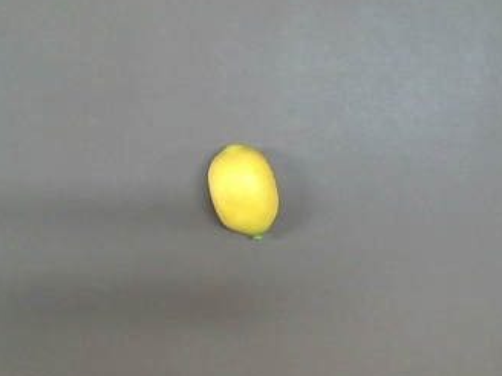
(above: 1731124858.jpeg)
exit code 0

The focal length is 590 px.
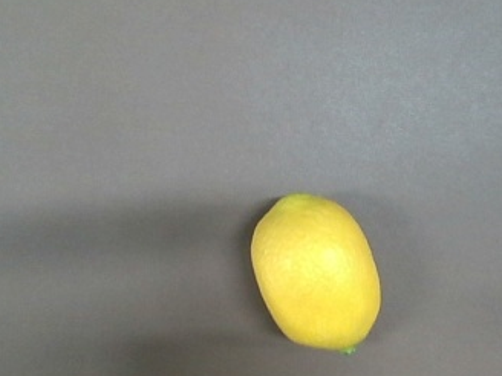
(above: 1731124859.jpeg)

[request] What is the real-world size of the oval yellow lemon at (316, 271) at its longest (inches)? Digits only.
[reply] 3.3
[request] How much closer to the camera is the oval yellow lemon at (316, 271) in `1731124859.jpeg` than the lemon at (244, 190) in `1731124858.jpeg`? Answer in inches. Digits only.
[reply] 9.8
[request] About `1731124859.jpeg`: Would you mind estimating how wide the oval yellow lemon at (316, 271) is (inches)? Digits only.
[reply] 2.3
